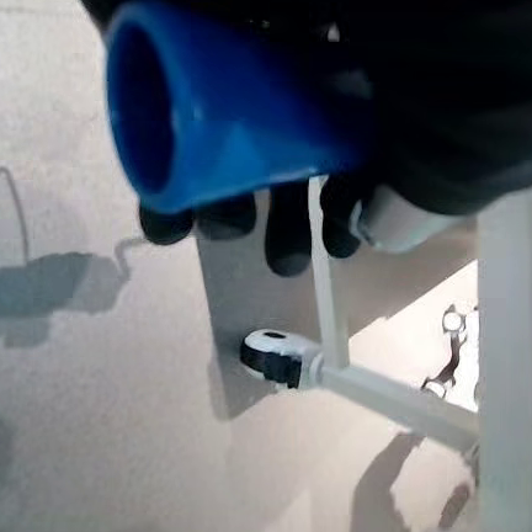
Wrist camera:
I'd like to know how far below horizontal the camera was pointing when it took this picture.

Approx. 52°

